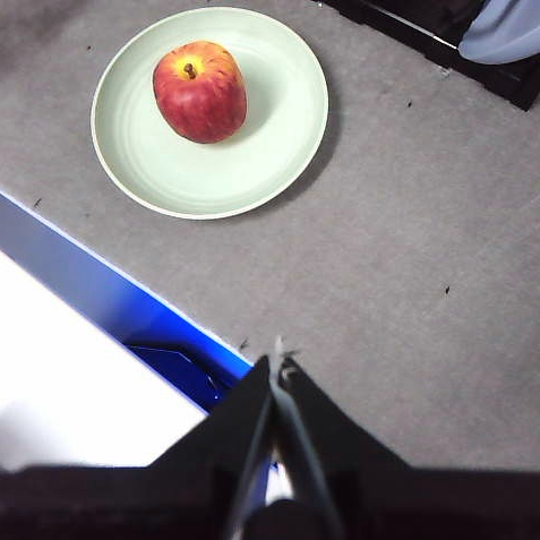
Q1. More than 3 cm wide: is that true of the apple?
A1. yes

